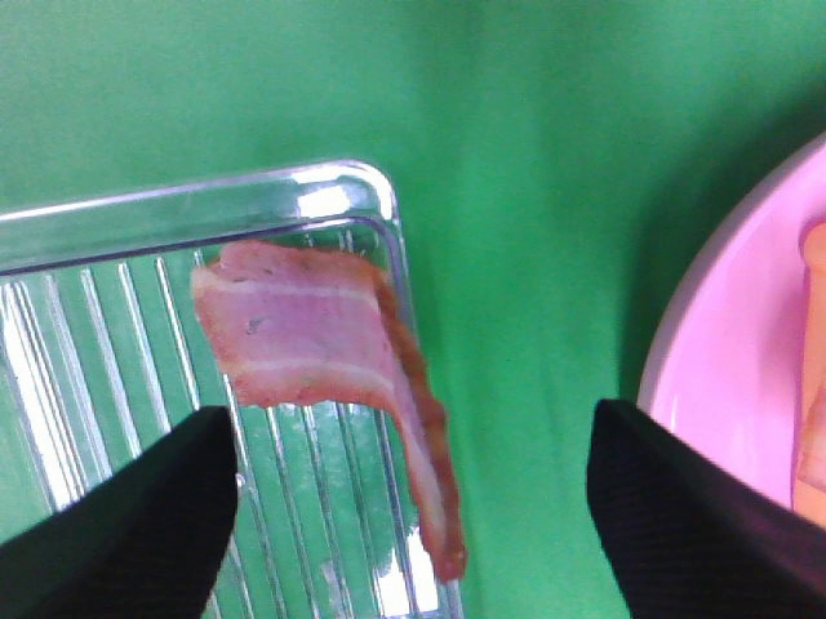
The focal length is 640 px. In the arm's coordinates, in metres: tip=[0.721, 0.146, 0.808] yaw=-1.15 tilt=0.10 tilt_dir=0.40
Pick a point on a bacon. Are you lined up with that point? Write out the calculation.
Bacon: pixel (310, 343)
Where the gripper would land: (406, 346)
Offset right in the image ≈ -0.028 m
Offset up in the image ≈ -0.005 m
Image right, in the arm's axes = (cos(yaw), sin(yaw)) = (cos(-1.15), sin(-1.15)) = (0.408, -0.913)
Image up, in the arm's axes = (-sin(yaw), cos(yaw)) = (0.913, 0.408)
Move = offset right × image right + offset up × image up = -0.028 × (0.408, -0.913) + (-0.005) × (0.913, 0.408) = (-0.016, 0.024) m
Target = tip + move = (0.721, 0.146) + (-0.016, 0.024) = (0.705, 0.170) m
Distance to move = √((-0.016)² + 0.024²) = 0.029 m
Lined up (within 0.02 m)? 0.029 ≥ 0.02, so no
